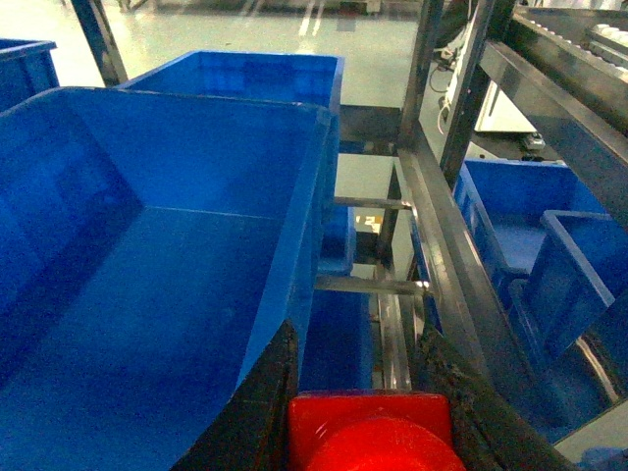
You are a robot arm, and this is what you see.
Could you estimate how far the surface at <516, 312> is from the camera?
28.3 in

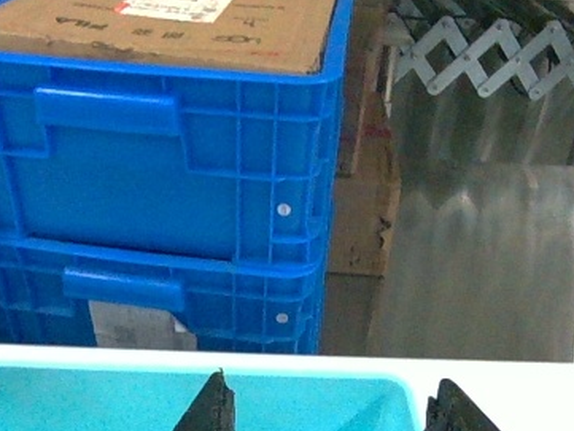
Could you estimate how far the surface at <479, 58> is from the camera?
53.3 in

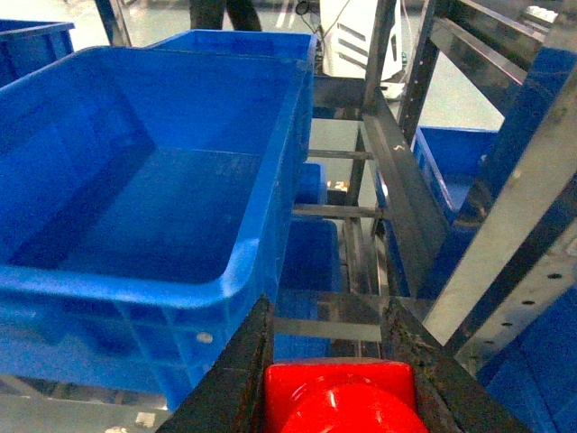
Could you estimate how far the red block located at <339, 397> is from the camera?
2.8 in

